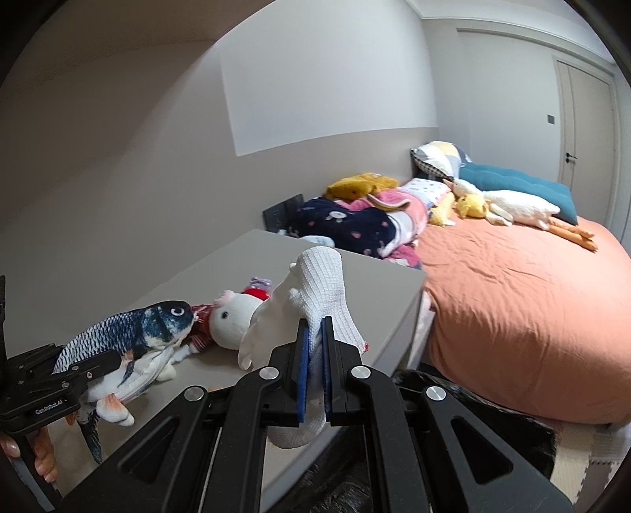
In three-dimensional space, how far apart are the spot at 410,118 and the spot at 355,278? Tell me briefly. approx 163.8 cm
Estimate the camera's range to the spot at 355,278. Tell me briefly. Around 42.7 cm.
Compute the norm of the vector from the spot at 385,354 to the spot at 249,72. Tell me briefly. Approximately 75.5 cm.
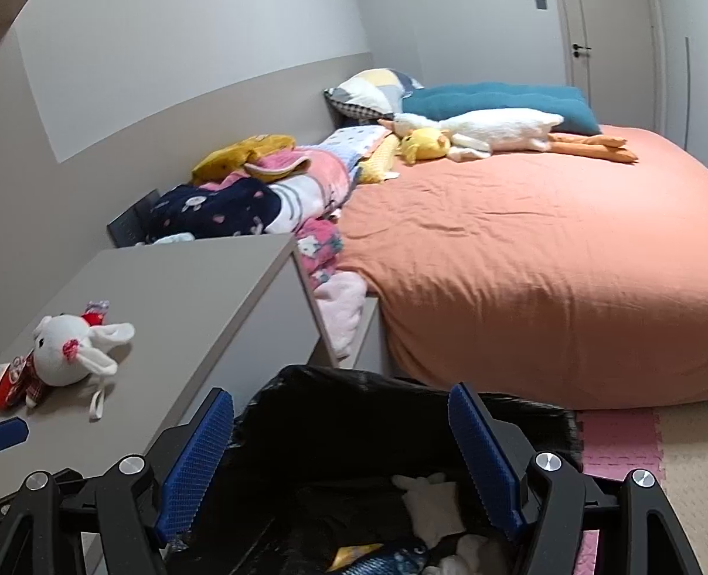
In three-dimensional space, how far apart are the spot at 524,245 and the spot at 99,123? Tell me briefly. approx 105.2 cm
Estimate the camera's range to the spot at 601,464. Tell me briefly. Around 72.6 cm.
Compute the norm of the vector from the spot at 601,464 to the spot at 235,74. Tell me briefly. Approximately 163.3 cm.
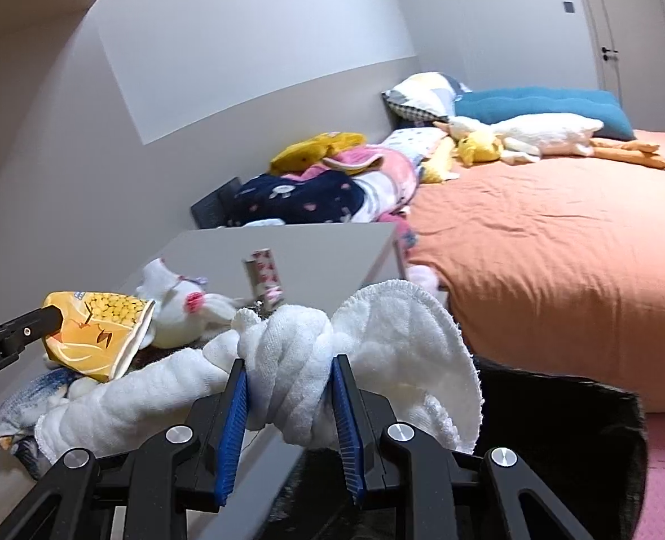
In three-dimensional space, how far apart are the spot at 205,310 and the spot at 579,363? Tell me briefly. approx 87.8 cm
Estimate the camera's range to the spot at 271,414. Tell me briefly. Around 11.2 cm.
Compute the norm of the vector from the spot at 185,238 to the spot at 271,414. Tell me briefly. Approximately 65.7 cm.
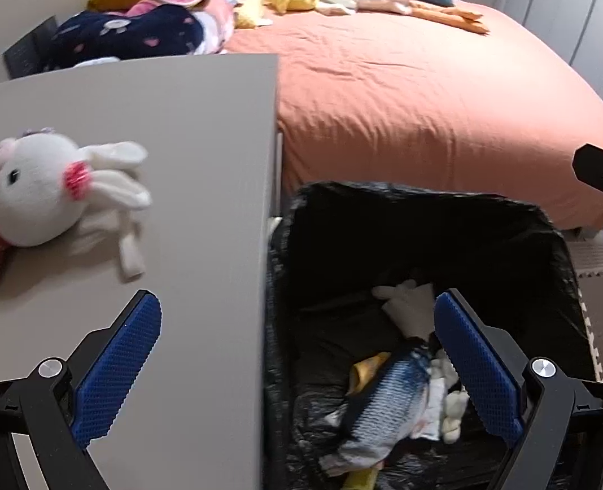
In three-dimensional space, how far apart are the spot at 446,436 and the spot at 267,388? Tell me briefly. approx 29.3 cm
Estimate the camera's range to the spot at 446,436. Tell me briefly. Around 38.5 cm.
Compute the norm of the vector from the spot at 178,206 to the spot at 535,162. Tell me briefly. Approximately 104.8 cm.
